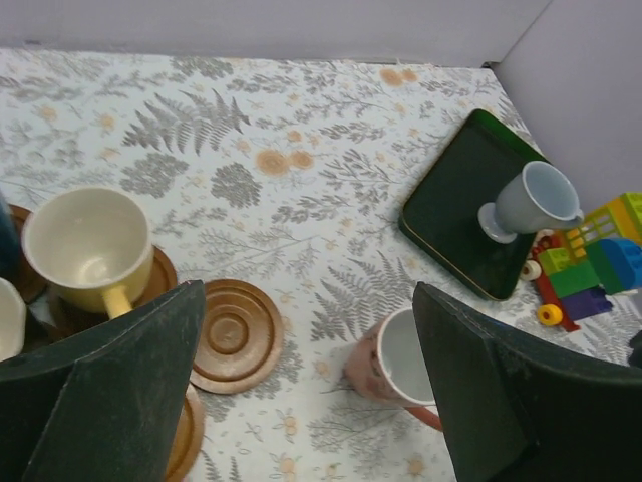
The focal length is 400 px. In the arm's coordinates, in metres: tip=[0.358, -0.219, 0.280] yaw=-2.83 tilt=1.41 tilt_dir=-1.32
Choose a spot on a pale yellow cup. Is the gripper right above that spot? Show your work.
Pale yellow cup: pixel (87, 238)
Going straight down, the gripper lands at: (222, 393)
Error right in the image ~ -0.129 m
Error up in the image ~ 0.104 m
Image right, in the arm's axes = (cos(yaw), sin(yaw)) = (cos(-2.83), sin(-2.83)) = (-0.952, -0.307)
Image up, in the arm's axes = (-sin(yaw), cos(yaw)) = (0.307, -0.952)
Move = error right * image right + error up * image up = -0.129 * (-0.952, -0.307) + 0.104 * (0.307, -0.952) = (0.155, -0.059) m
New position = tip + move = (0.358, -0.219) + (0.155, -0.059) = (0.513, -0.278) m
Length of the move = sqrt(0.155**2 + (-0.059)**2) = 0.166 m
Lined up (within 0.02 m)? 0.166 >= 0.02, so no
